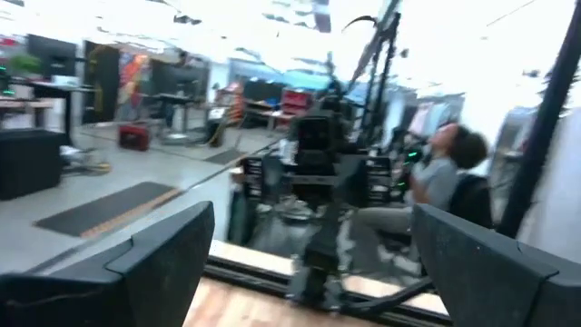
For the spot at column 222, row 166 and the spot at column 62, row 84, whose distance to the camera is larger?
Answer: the spot at column 222, row 166
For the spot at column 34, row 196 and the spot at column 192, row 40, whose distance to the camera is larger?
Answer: the spot at column 192, row 40
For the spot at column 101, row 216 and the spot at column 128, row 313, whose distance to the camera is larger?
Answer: the spot at column 101, row 216
